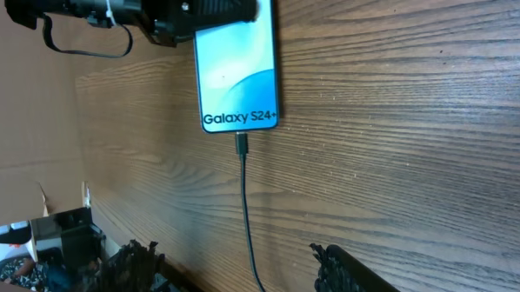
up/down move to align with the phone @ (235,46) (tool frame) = 5 cm up
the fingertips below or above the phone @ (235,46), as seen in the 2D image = below
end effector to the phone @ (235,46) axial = 21 cm
